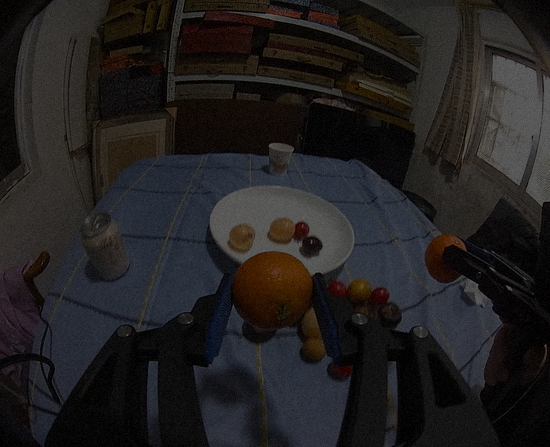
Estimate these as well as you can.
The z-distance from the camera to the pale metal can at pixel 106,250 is 22.3 centimetres.
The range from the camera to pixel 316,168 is 69.6 centimetres.
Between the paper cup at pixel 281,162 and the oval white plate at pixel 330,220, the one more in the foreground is the oval white plate.
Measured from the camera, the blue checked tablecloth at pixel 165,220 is 38.1 centimetres away.
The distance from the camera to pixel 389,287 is 31.6 centimetres.
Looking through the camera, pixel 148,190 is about 45.7 centimetres away.
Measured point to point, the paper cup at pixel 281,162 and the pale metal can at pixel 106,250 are 48.6 centimetres apart.
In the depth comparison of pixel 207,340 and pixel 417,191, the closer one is pixel 207,340.
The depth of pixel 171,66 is 94.5 centimetres.
